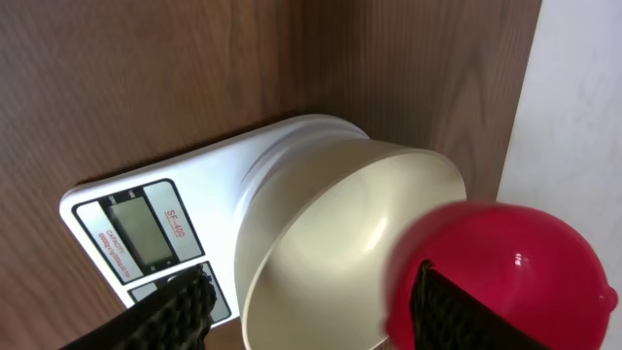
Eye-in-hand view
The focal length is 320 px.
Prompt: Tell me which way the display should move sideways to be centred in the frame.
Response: right

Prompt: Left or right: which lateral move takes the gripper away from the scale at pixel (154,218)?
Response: right

